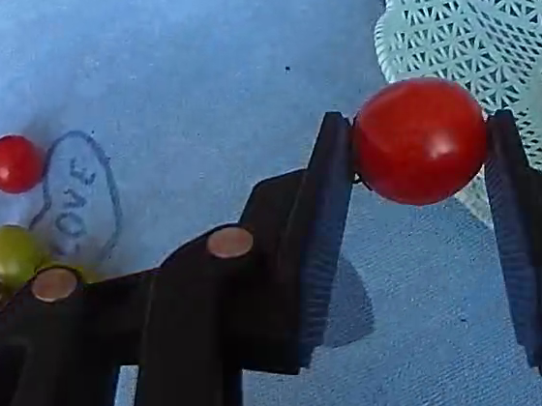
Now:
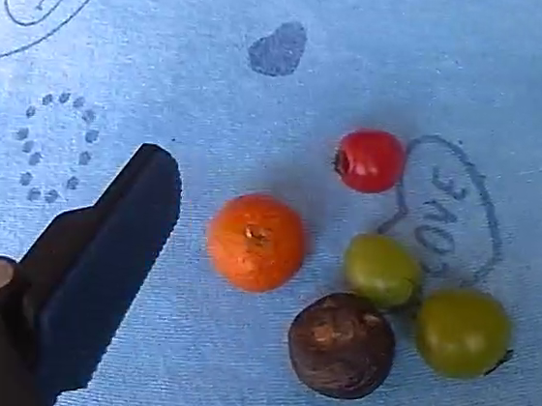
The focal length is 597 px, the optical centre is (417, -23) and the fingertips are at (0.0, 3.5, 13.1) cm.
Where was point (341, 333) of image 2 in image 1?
out of view
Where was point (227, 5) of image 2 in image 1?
out of view
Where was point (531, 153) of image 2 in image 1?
[156, 125]
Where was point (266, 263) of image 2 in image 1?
out of view
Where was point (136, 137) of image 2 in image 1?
out of view
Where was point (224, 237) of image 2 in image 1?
out of view
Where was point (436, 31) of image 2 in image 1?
[84, 35]
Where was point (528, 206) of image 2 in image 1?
[150, 176]
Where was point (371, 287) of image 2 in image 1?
[8, 273]
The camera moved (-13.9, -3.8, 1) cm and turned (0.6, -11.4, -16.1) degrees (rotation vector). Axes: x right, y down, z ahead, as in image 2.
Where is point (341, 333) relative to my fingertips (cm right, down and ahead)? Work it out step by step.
Same point in image 1: out of view, so can't triangulate
Depth by eye: about 17.7 cm
Right of the camera: about -2.6 cm
Down from the camera: about 12.2 cm
Offset = (right, down, depth) - fingertips = (-2.6, 12.2, 17.7) - (0.0, 3.5, 13.1) = (-2.6, 8.7, 4.6) cm
Between the fingers? no
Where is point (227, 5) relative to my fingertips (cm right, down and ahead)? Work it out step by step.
Same point in image 1: out of view, so can't triangulate
Depth by eye: about 33.0 cm
Right of the camera: about -10.9 cm
Down from the camera: about 1.6 cm
Offset = (right, down, depth) - fingertips = (-10.9, 1.6, 33.0) - (0.0, 3.5, 13.1) = (-10.9, -1.9, 19.9) cm
Between the fingers? no
